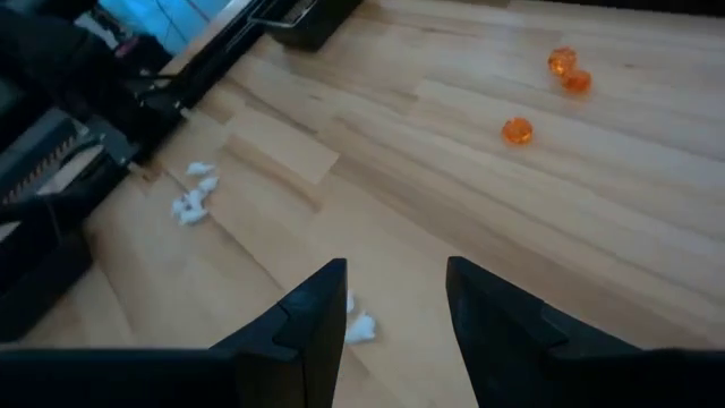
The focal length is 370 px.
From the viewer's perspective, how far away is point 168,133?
540mm

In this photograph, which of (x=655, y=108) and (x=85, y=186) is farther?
(x=85, y=186)

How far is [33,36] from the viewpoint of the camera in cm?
41.0

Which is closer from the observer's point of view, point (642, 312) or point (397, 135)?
point (642, 312)

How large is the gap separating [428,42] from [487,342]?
0.405 meters

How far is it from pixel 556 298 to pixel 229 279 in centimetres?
28.3

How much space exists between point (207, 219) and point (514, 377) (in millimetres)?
402

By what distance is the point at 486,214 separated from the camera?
28.7cm

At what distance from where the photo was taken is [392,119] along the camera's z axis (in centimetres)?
37.9

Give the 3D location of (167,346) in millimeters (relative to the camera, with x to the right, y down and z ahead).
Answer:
(-188, 132, 344)

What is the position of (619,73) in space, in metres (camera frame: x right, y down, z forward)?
(0.212, -0.112, 0.305)

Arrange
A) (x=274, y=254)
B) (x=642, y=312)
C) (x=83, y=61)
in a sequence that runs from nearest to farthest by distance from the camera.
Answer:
1. (x=642, y=312)
2. (x=274, y=254)
3. (x=83, y=61)

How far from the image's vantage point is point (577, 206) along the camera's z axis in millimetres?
263

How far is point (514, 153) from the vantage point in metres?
0.304

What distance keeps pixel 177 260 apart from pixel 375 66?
314 mm

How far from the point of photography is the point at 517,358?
6.7cm

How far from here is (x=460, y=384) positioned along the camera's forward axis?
23.5 cm

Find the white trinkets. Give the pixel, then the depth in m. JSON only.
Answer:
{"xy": [360, 329], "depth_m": 0.270}
